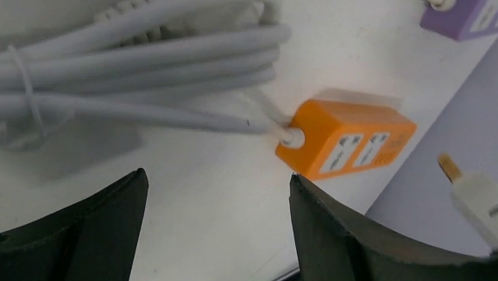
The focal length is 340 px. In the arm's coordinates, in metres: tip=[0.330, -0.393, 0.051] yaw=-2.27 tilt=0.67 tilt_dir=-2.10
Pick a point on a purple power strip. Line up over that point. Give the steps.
Purple power strip: pixel (478, 14)
Spot straight below the gripper: (171, 131)
Gap right in the image ≈ 0.230 m
Gap up in the image ≈ 0.014 m
Image right, in the arm's axes = (cos(yaw), sin(yaw)) = (cos(-2.27), sin(-2.27)) = (-0.644, -0.765)
Image up, in the arm's axes = (-sin(yaw), cos(yaw)) = (0.765, -0.644)
Move = gap right × image right + gap up × image up = 0.230 × (-0.644, -0.765) + 0.014 × (0.765, -0.644) = (-0.137, -0.185) m
New position = tip + move = (0.330, -0.393) + (-0.137, -0.185) = (0.193, -0.578) m
Length of the move = √((-0.137)² + (-0.185)²) = 0.230 m
Already lined up (within 0.02 m)? 0.230 ≥ 0.02, so no
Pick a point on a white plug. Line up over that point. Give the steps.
White plug: pixel (478, 197)
Spot straight below the gripper: (171, 131)
Gap right in the image ≈ 0.096 m
Gap up in the image ≈ -0.011 m
Image right, in the arm's axes = (cos(yaw), sin(yaw)) = (cos(-2.27), sin(-2.27)) = (-0.644, -0.765)
Image up, in the arm's axes = (-sin(yaw), cos(yaw)) = (0.765, -0.644)
Move = gap right × image right + gap up × image up = 0.096 × (-0.644, -0.765) + (-0.011) × (0.765, -0.644) = (-0.070, -0.066) m
New position = tip + move = (0.330, -0.393) + (-0.070, -0.066) = (0.260, -0.459) m
Length of the move = √((-0.070)² + (-0.066)²) = 0.096 m
Already lined up (within 0.02 m)? 0.096 ≥ 0.02, so no
